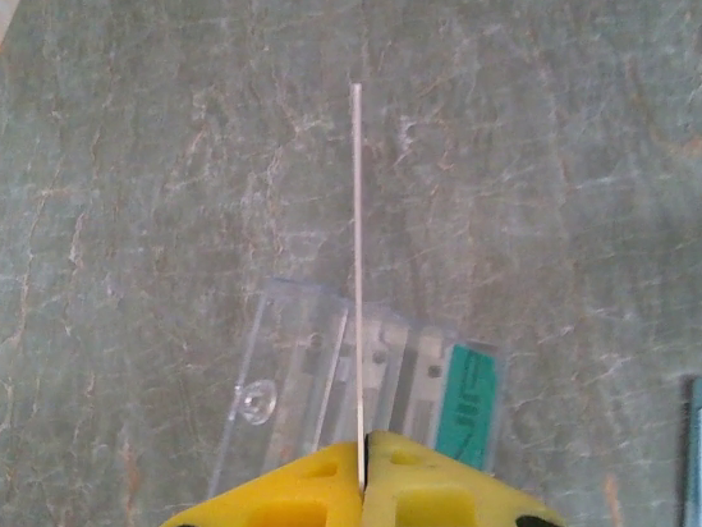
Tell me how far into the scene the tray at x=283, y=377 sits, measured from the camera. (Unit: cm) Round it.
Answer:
~29 cm
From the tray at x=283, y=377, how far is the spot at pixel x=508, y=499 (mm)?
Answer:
~240 mm
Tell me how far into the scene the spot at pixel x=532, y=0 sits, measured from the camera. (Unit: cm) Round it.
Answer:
~33 cm
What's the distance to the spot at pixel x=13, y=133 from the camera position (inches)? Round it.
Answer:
~16 in
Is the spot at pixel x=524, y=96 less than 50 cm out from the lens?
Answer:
yep
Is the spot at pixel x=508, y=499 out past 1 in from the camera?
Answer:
yep
